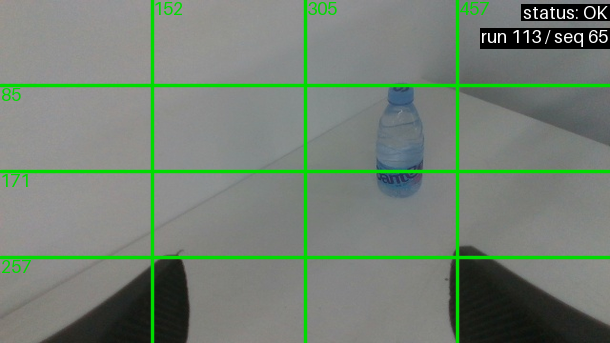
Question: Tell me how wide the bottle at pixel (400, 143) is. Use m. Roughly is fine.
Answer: 0.06m

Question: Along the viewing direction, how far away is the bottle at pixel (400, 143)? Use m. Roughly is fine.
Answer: 0.55m

